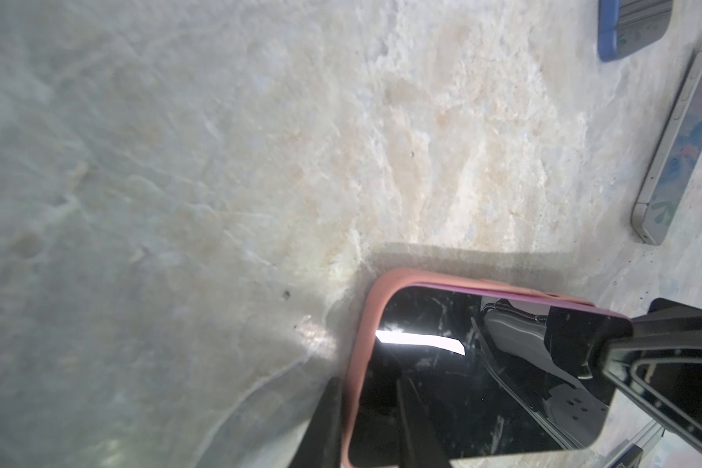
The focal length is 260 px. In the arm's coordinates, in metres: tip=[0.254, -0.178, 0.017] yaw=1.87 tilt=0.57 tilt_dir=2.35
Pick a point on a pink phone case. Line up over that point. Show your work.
Pink phone case: at (401, 278)
Where the gripper would land: (367, 393)
Error right in the image: about 0.013 m
Error up in the image: about 0.038 m
Image right, in the arm's axes = (cos(yaw), sin(yaw)) = (cos(1.87), sin(1.87)) = (-0.295, 0.956)
Image up, in the arm's axes = (-sin(yaw), cos(yaw)) = (-0.956, -0.295)
Move = error right * image right + error up * image up = 0.013 * (-0.295, 0.956) + 0.038 * (-0.956, -0.295) = (-0.040, 0.001) m
Goal = tip + move = (0.254, -0.178) + (-0.040, 0.001) = (0.214, -0.177) m
Distance to move = sqrt((-0.040)^2 + 0.001^2) = 0.040 m
Lined up already (within 0.02 m)? 0.040 >= 0.02, so no
